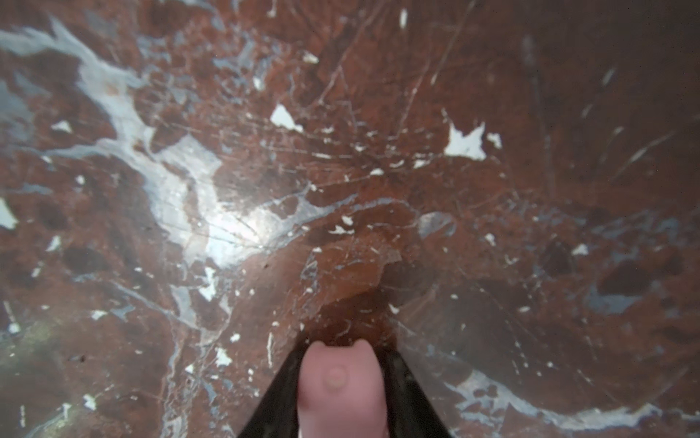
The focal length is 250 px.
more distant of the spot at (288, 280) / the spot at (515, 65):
the spot at (288, 280)
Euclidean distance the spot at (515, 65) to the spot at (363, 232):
5.6 cm
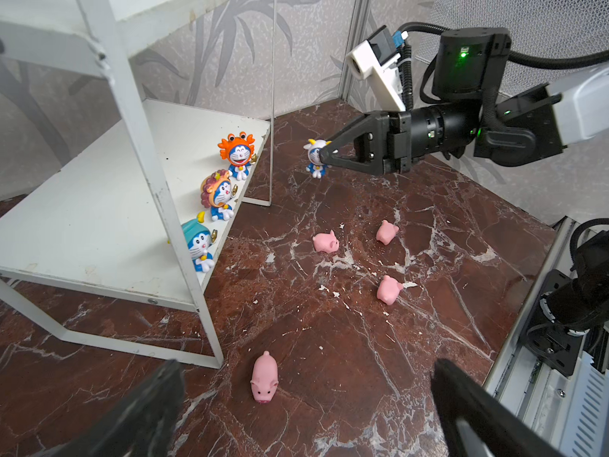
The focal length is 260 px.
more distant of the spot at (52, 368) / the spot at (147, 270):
the spot at (52, 368)
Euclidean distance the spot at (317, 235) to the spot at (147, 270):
28.4 cm
